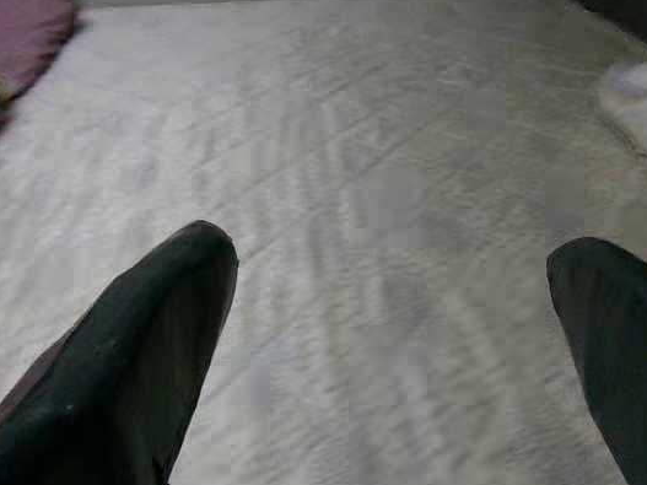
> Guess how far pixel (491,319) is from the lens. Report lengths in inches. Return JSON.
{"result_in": 19}
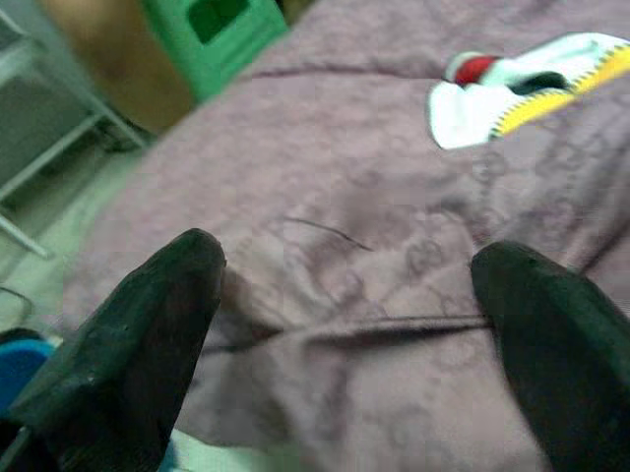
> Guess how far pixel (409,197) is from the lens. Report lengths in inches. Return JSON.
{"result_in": 5}
